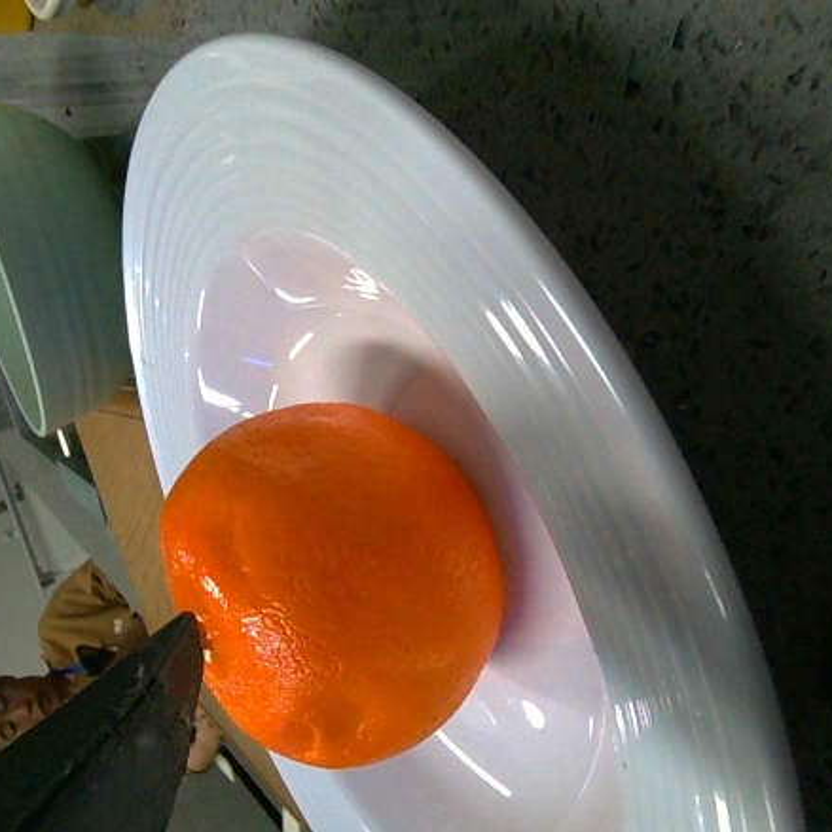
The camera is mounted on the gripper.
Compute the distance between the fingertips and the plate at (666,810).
0.030 m
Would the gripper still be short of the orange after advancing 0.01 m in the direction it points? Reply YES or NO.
YES
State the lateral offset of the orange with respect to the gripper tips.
0.025 m left
